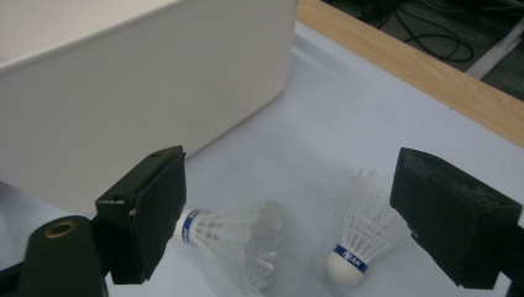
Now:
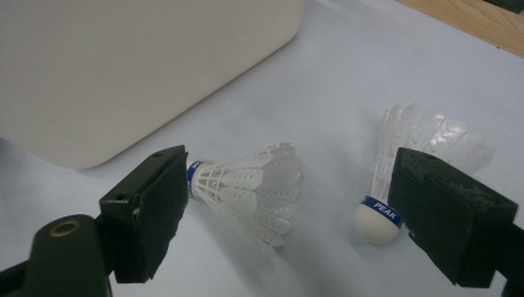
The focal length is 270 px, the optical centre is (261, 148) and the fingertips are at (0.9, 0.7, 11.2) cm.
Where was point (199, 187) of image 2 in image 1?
[195, 235]
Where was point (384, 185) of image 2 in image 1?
[352, 235]
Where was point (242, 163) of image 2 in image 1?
[234, 219]
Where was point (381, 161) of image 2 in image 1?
[349, 215]
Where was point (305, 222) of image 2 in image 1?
[286, 265]
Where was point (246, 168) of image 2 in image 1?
[237, 225]
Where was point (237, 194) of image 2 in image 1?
[228, 246]
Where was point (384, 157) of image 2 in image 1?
[351, 213]
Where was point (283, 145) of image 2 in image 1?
[268, 204]
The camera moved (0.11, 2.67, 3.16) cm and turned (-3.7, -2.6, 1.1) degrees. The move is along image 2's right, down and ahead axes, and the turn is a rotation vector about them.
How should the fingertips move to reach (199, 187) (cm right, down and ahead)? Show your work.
Same point in image 1: (195, 235)
Lens distortion: small
Without the rotation = (195, 235) rotated by (3.7, 2.6, -1.1) degrees = (210, 216)
Disparity in y = 216 - 187 = 29 px
Pixels from centre = 216 - 148 = 68 px
Depth = (focal length × move down - pixels from centre × move ahead) / disparity = (270 × 2.67 - 68 × 3.16) / 29 = (720.9 - 214.88) / 29 = 506.02 / 29 = 17.4 cm
Right of the camera = (x - centre x) × depth / focal length = (199 - 261) × 17.4 / 270 = -4.0 cm
Down from the camera = (y - centre y) × depth / focal length = (187 - 148) × 17.4 / 270 = 2.5 cm
From the fingertips = (right, down, depth) - fingertips = (-4.0, 2.5, 17.4) - (0.9, 0.7, 11.2) = (-4.9, 1.8, 6.2) cm
Between the fingers? no
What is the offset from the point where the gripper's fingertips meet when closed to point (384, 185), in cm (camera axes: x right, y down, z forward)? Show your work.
Same point in image 1: (352, 235)
Lens distortion: small
Without the rotation = (352, 235) rotated by (3.7, 2.6, -1.1) degrees = (366, 216)
Disparity in y = 216 - 185 = 31 px
Pixels from centre = 216 - 148 = 68 px
Depth = (focal length × move down - pixels from centre × move ahead) / disparity = (270 × 2.67 - 68 × 3.16) / 31 = (720.9 - 214.88) / 31 = 506.02 / 31 = 16.3 cm
Right of the camera = (x - centre x) × depth / focal length = (384 - 261) × 16.3 / 270 = 7.4 cm
Down from the camera = (y - centre y) × depth / focal length = (185 - 148) × 16.3 / 270 = 2.2 cm
From the fingertips = (right, down, depth) - fingertips = (7.4, 2.2, 16.3) - (0.9, 0.7, 11.2) = (6.5, 1.5, 5.1) cm
Between the fingers? no
